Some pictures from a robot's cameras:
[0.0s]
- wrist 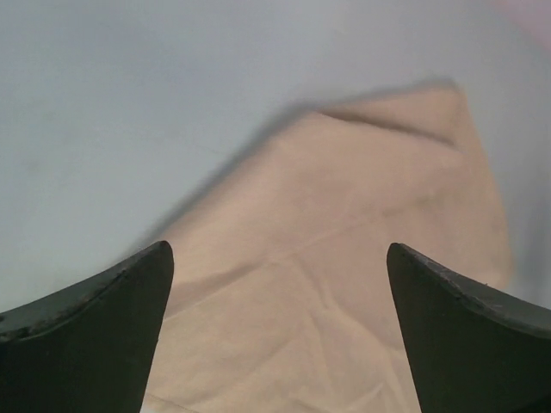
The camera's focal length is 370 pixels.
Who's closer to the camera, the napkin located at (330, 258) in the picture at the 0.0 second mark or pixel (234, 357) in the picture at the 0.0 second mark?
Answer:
pixel (234, 357) in the picture at the 0.0 second mark
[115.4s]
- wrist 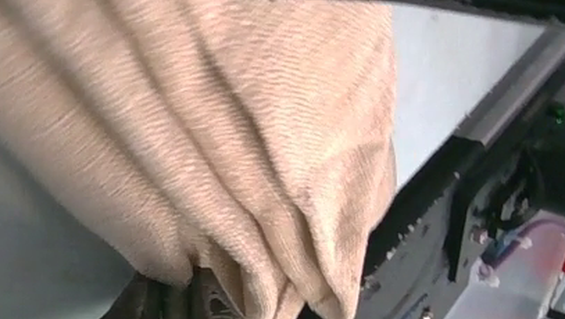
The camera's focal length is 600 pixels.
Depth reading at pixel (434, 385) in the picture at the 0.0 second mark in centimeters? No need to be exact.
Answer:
10
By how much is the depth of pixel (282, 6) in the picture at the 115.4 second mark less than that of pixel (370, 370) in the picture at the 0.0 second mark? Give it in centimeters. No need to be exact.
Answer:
26
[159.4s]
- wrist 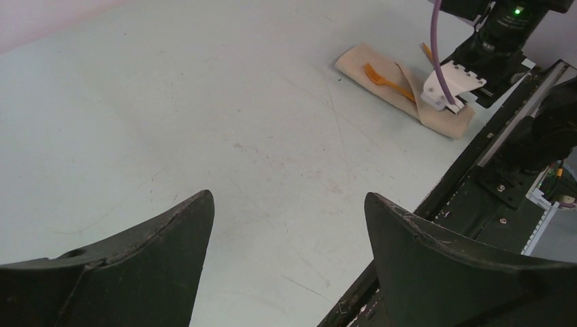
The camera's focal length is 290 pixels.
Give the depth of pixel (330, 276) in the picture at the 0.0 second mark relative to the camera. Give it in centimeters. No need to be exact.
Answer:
37
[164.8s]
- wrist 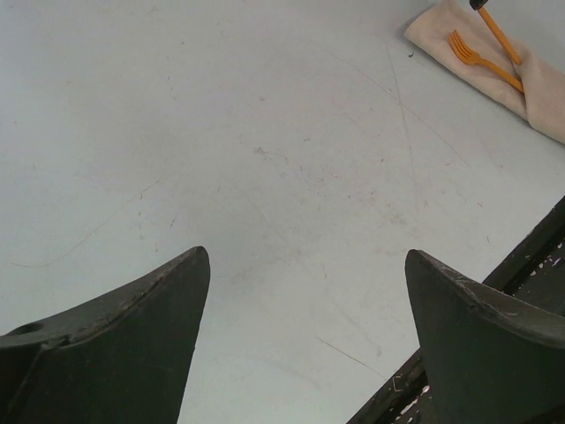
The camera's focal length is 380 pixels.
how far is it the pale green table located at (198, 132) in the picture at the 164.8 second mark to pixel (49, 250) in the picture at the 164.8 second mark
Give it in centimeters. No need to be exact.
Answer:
20
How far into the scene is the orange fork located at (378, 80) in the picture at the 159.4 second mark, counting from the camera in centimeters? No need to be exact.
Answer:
54
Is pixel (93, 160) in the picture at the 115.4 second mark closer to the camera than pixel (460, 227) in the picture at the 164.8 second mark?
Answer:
Yes
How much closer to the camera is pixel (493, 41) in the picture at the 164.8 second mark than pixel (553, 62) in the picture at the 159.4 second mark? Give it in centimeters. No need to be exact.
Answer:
18
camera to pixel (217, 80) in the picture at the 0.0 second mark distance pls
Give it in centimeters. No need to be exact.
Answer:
34
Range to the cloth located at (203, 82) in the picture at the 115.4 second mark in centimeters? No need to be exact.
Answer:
11
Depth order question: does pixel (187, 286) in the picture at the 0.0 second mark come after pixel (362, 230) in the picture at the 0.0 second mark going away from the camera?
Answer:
No
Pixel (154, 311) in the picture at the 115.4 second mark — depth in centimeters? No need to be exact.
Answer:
11
